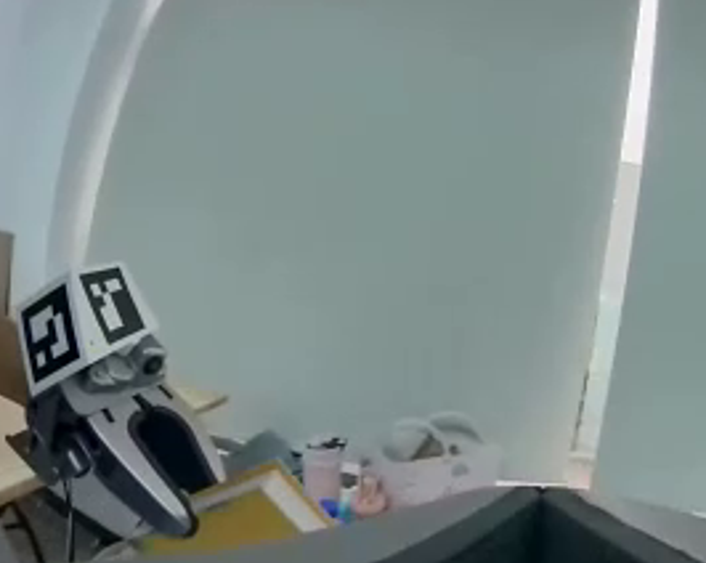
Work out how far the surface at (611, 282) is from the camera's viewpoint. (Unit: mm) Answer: about 867 millimetres
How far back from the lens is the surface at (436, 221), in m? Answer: about 1.039 metres
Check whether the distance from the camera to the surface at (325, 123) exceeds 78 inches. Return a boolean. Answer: false
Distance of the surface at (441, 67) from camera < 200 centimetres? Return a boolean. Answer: true
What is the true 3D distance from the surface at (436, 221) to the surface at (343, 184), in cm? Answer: about 28.3 centimetres
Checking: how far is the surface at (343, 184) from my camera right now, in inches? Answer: about 45.1 inches
